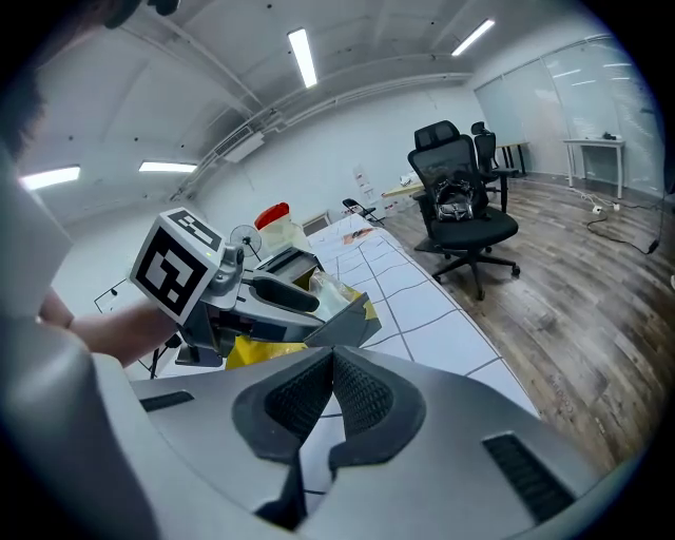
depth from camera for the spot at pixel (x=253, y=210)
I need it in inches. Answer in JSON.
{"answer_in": 138.7}
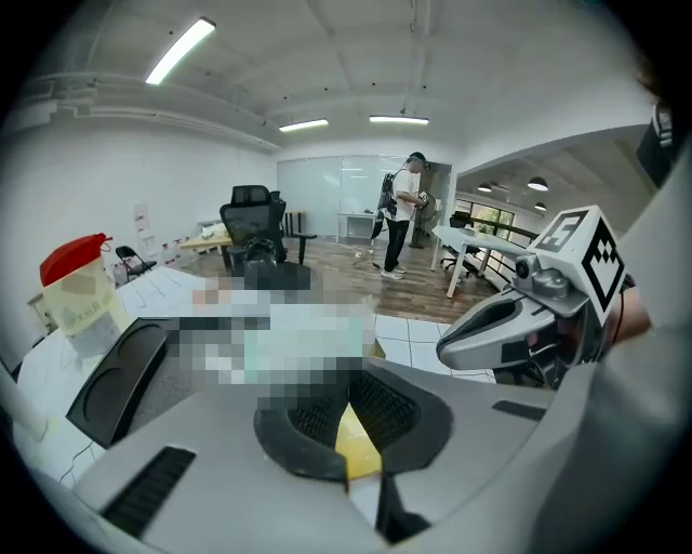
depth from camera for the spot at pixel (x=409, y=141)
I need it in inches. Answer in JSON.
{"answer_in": 135.5}
